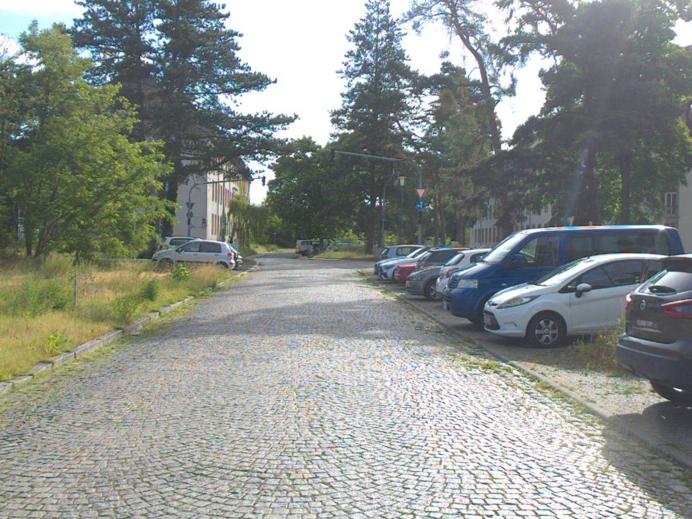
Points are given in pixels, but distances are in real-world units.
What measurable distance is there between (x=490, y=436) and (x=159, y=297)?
14134 mm

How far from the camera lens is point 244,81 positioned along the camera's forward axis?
58.8m

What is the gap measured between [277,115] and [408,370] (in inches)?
2027

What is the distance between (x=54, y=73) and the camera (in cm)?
3535

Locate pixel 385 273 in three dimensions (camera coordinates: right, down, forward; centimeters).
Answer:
(162, 55, 3508)

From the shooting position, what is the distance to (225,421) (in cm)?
734

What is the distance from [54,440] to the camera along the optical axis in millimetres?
6761

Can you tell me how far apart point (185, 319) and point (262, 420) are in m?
10.7

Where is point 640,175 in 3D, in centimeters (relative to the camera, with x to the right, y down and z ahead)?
(1740, -475, 5022)

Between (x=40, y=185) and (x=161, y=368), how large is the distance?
2654cm

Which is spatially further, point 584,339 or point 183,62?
point 183,62

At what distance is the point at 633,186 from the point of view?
165ft

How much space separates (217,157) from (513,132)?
76.9ft

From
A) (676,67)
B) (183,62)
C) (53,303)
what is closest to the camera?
(53,303)

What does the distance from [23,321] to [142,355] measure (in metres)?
3.03

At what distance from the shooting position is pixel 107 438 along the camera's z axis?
6838mm

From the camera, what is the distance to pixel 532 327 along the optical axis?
1408 cm

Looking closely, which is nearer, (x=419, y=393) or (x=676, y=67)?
(x=419, y=393)

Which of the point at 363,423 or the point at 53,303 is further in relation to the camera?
the point at 53,303

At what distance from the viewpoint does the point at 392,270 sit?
34.9 metres

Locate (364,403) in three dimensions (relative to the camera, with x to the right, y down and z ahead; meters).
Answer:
(0.18, 1.32, 8.29)

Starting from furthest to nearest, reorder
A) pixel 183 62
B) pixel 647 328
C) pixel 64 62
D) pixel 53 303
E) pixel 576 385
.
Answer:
1. pixel 183 62
2. pixel 64 62
3. pixel 53 303
4. pixel 576 385
5. pixel 647 328

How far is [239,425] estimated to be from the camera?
7.14 metres
